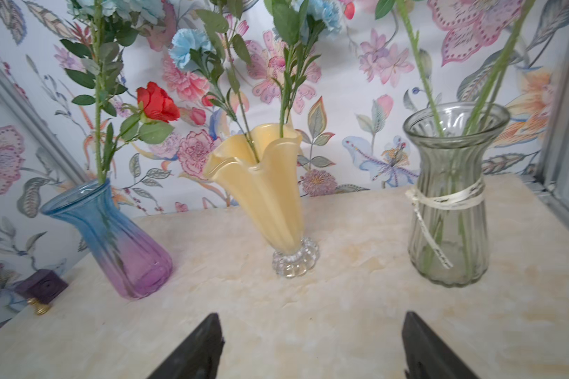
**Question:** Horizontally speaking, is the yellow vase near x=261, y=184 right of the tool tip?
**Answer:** No.

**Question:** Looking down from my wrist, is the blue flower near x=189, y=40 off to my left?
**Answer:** Yes.

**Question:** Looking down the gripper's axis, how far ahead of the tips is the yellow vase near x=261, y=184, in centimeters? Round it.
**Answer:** 21

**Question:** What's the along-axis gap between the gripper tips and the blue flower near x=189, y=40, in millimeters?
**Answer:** 369

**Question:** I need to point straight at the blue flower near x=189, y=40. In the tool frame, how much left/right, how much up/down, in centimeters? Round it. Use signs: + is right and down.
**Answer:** (-20, -13)

